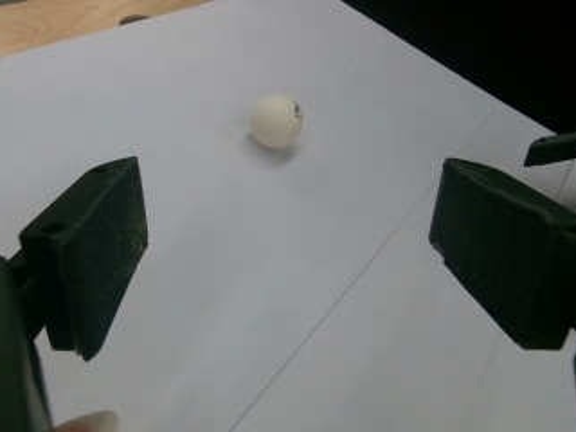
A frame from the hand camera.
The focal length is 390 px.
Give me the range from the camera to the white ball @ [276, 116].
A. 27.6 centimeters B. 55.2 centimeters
A
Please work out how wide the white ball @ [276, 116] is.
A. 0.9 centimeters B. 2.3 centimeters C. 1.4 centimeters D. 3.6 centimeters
D
